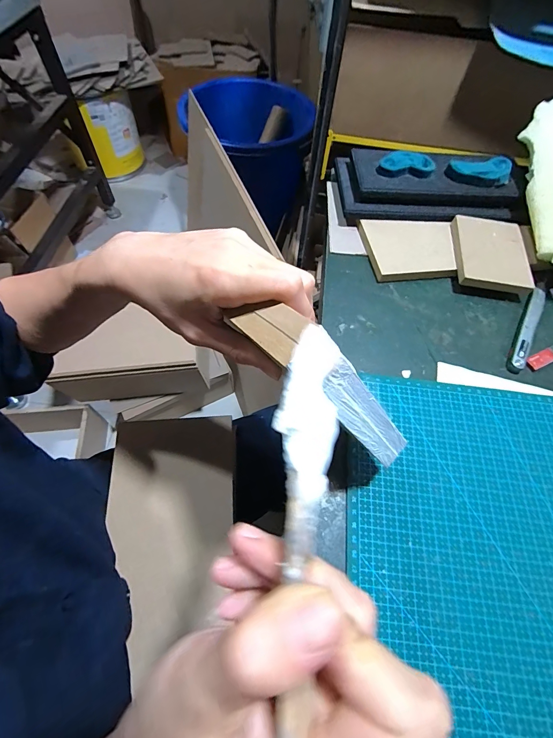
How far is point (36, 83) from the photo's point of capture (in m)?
1.301

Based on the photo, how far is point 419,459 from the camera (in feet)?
0.969

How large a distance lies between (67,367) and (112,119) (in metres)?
1.285

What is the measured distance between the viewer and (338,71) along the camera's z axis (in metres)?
0.554

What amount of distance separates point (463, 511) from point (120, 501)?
0.367 m

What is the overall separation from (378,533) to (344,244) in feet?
1.089

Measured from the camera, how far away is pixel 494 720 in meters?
0.216

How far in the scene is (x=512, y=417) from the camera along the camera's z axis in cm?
31.9

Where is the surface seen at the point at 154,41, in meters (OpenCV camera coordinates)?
(-0.627, -1.675, 1.714)

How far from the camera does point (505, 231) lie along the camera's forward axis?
0.419m

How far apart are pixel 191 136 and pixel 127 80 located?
60.2 cm

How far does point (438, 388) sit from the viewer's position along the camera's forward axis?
0.330 meters

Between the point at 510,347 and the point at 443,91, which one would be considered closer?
the point at 510,347

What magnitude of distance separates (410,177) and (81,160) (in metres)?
1.488

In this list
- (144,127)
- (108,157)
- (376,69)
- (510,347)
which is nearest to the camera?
(510,347)

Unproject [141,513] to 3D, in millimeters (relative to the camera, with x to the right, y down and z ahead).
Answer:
(-160, 171, 397)

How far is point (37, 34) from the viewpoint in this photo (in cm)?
98.2

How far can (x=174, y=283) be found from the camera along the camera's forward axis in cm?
19.7

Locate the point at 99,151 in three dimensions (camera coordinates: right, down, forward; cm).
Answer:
(-80.4, -98.7, 152.0)

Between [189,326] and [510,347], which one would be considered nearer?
[189,326]

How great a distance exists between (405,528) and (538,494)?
124 millimetres

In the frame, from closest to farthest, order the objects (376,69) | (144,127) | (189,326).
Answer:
1. (189,326)
2. (376,69)
3. (144,127)

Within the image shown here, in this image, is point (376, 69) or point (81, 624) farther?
point (376, 69)
